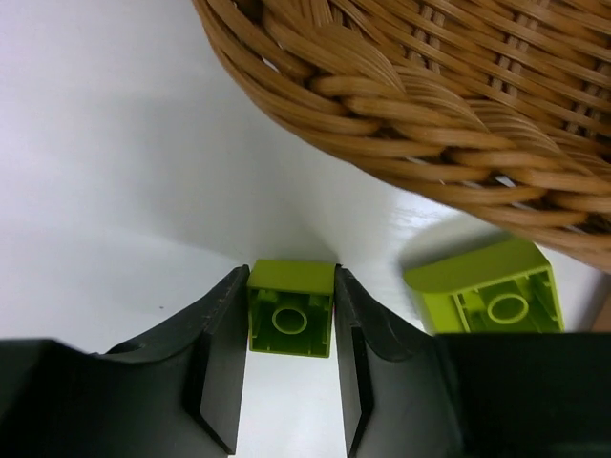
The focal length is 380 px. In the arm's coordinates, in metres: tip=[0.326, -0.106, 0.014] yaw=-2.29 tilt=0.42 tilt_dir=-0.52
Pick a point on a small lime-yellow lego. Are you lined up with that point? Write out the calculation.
Small lime-yellow lego: pixel (291, 307)
Going straight down, the gripper lands at: (292, 275)
Offset right in the image ≈ 0.002 m
Offset up in the image ≈ -0.004 m
Image right, in the arm's axes = (cos(yaw), sin(yaw)) = (cos(-2.29), sin(-2.29)) = (-0.659, -0.752)
Image up, in the arm's axes = (-sin(yaw), cos(yaw)) = (0.752, -0.659)
Move = offset right * image right + offset up * image up = 0.002 * (-0.659, -0.752) + (-0.004) * (0.752, -0.659) = (-0.004, 0.001) m
Target = tip + move = (0.326, -0.106) + (-0.004, 0.001) = (0.322, -0.105) m
Length of the move = sqrt((-0.004)^2 + 0.001^2) = 0.004 m
Lined up (within 0.02 m)? 0.004 < 0.02, so yes
